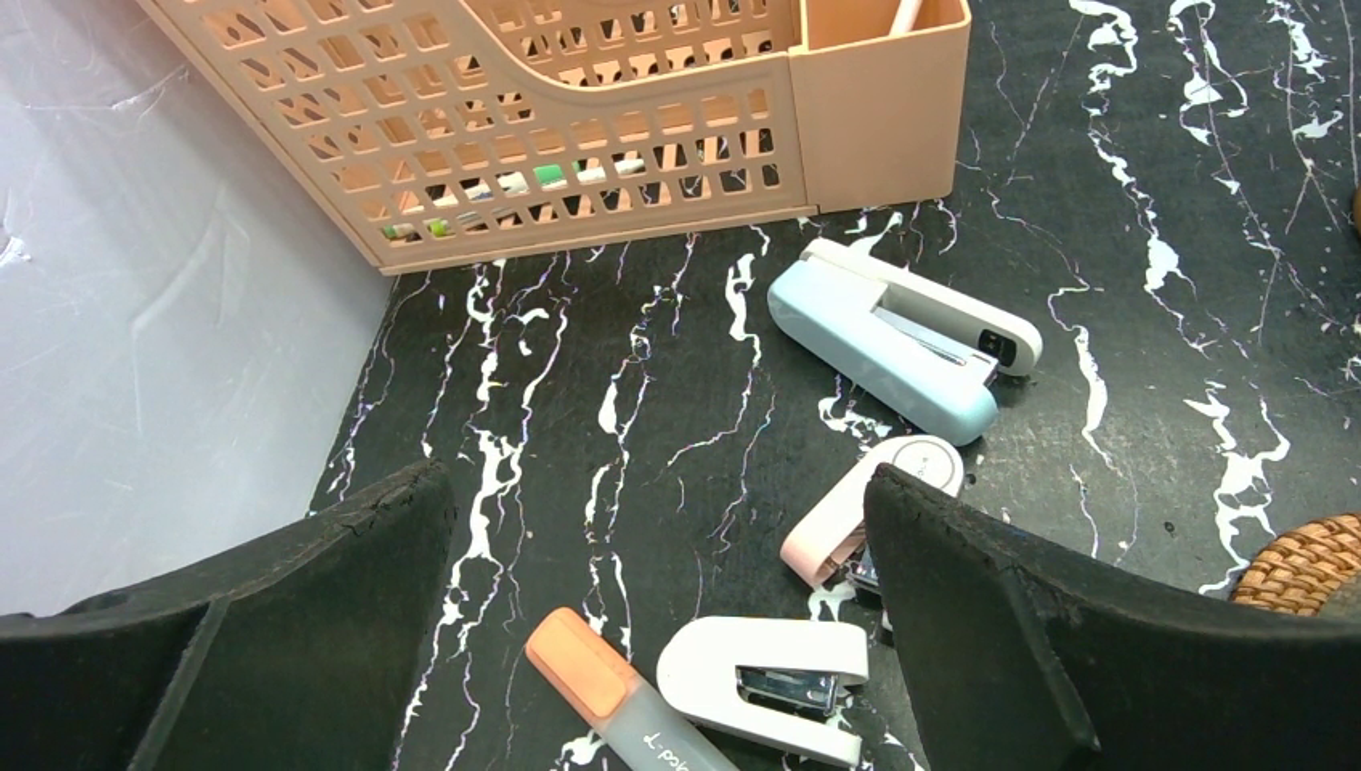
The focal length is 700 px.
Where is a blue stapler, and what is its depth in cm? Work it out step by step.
Position in the image: (918, 341)
Endpoints: (772, 282), (989, 383)
Apparent size = √((989 − 772)² + (383 − 282)²) = 239 px
True size ≈ 9.4 cm
Depth = focal length × true size / apparent size = 700 × 9.4 / 239 = 27.5 cm
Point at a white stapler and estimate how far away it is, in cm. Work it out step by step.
Position in the image: (792, 659)
Endpoints: (657, 677), (835, 693)
Apparent size = √((835 − 657)² + (693 − 677)²) = 179 px
True size ≈ 5.6 cm
Depth = focal length × true size / apparent size = 700 × 5.6 / 179 = 21.9 cm
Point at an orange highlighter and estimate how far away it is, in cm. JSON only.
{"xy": [654, 739], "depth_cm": 22.5}
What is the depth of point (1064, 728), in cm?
7.9
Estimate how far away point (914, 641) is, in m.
0.12
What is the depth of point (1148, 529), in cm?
23.3
